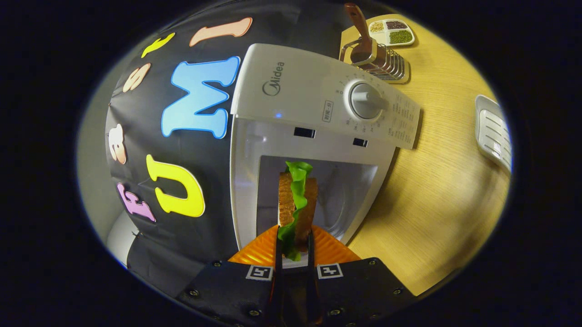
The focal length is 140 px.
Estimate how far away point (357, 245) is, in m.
0.253
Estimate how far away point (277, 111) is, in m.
0.098
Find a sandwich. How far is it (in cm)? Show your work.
Location: (298, 186)
Opposite edges: (277, 210), (314, 211)
Size in pixels = sqrt((314 - 277)^2 + (211 - 210)^2) = 37 px
True size ≈ 3.0 cm
Distance from the camera = focal length * true size / size in pixels = 140 * 3.0 / 37 = 11.4 cm
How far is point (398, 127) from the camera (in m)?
0.126
